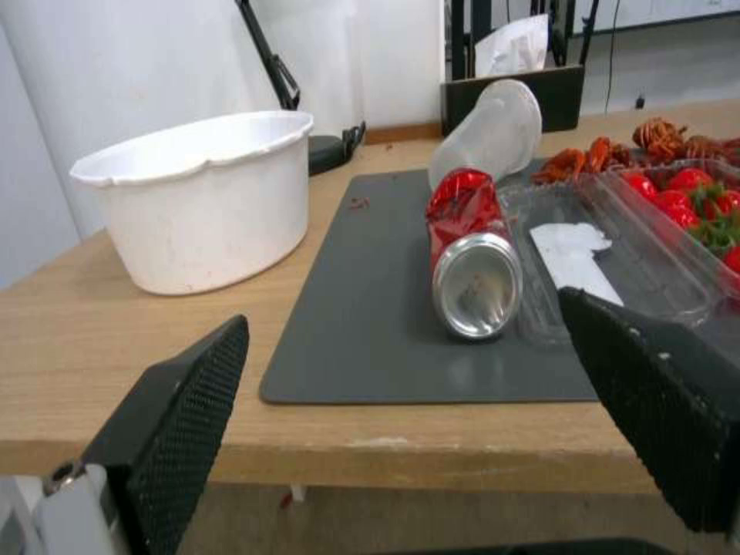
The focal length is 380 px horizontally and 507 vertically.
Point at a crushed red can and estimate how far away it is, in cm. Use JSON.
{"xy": [476, 267], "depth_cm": 22.8}
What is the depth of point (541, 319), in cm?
24.7
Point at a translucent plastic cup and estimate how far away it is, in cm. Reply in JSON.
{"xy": [494, 141], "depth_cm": 43.8}
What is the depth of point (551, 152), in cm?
57.1
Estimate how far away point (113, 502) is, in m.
0.064
